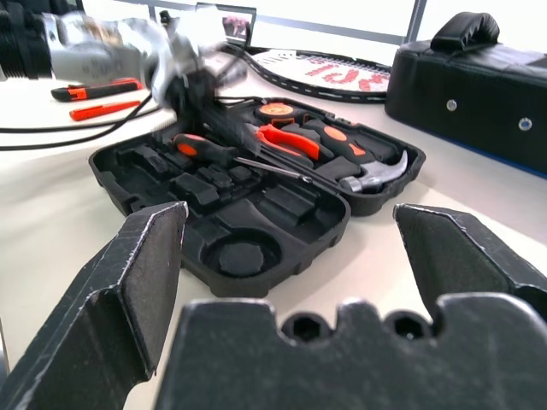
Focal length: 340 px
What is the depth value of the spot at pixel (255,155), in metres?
0.350 m
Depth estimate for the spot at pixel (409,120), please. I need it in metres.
0.505 m
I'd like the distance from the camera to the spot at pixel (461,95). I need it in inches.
17.3 in
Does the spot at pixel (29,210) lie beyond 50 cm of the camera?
nope
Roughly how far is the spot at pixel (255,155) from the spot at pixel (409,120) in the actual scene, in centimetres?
28.1 cm
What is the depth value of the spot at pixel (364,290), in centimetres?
24.6 cm
